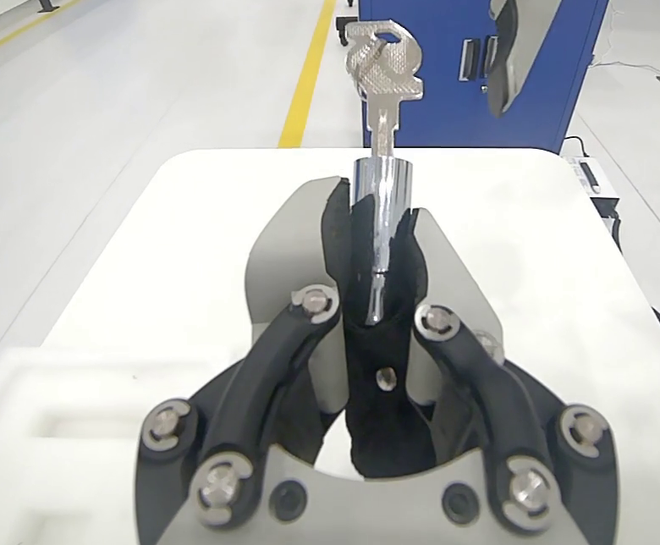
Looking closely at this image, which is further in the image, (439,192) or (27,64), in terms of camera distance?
(27,64)

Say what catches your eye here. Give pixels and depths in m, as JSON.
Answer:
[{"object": "silver key", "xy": [383, 64], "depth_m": 0.122}]

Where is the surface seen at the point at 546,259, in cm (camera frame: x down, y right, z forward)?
(-1.3, 24.0, 42.8)

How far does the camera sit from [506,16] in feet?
0.43

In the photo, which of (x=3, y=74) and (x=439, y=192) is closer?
(x=439, y=192)

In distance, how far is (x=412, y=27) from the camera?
36.10 inches

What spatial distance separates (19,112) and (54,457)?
2.50 metres

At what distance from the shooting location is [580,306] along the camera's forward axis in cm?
38.6

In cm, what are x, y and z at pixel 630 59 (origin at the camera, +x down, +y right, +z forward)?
(-126.4, 180.6, 206.8)

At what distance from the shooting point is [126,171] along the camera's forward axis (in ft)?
5.54

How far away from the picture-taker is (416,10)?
885 millimetres

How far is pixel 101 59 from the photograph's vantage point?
2544mm

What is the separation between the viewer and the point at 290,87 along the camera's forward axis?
6.842 ft

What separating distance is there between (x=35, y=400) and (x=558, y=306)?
46.7 centimetres

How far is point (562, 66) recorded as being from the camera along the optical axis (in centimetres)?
95.4

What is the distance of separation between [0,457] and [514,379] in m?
0.39

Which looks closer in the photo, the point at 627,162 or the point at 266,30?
the point at 627,162

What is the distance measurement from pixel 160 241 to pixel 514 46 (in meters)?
0.46
